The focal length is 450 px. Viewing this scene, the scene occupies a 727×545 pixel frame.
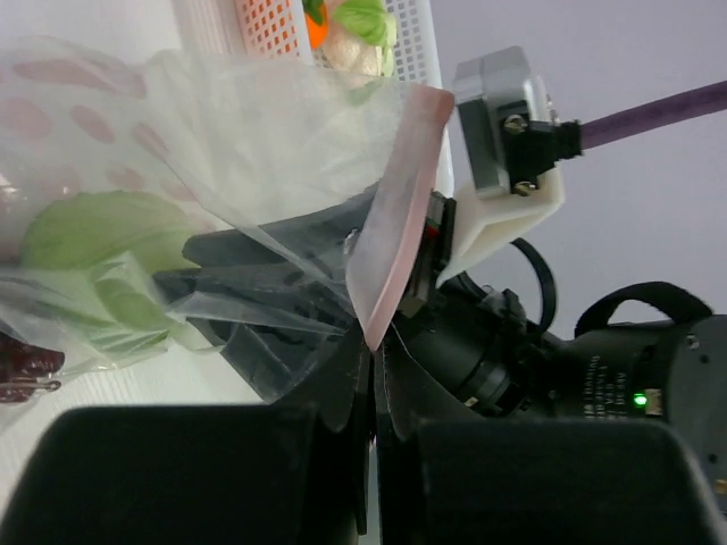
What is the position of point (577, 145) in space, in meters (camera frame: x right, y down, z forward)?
(0.060, -0.037, 0.128)

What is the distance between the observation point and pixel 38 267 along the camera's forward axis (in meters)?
0.26

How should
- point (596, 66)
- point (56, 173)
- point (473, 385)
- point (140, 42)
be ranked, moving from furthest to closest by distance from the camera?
point (596, 66), point (140, 42), point (56, 173), point (473, 385)

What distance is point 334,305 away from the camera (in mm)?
165

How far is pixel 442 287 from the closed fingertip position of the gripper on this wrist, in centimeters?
5.4

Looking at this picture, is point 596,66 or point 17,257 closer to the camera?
point 17,257

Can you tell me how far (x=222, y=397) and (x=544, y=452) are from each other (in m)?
0.41

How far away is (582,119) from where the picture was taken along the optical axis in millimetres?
602

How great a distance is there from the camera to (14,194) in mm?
278

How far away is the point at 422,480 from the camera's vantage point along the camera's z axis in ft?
0.11

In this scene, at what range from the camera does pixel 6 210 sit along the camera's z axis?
274 millimetres

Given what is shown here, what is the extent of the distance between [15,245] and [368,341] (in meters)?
0.27

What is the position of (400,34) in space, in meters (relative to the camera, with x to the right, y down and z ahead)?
(0.039, -0.303, 0.559)

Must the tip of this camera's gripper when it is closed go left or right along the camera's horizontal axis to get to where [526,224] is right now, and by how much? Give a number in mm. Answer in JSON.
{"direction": "right", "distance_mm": 50}

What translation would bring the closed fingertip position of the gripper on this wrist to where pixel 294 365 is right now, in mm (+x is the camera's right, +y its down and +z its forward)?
(-32, 19, 37)

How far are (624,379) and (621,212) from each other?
55.8 cm

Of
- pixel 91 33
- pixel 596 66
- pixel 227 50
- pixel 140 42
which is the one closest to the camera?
pixel 91 33

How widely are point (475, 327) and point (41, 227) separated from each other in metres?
0.27

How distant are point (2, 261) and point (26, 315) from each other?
0.125 feet

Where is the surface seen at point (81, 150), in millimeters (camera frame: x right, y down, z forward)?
(-204, -87, 311)

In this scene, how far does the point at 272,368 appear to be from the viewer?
7.50 inches

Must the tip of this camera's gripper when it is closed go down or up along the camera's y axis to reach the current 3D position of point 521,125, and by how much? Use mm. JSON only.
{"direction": "up", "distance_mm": 62}

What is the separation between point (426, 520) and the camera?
3.1cm

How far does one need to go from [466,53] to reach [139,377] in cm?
60.2

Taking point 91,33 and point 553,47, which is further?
point 553,47

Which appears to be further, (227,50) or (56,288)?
(227,50)

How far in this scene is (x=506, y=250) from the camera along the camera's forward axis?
72.5 centimetres
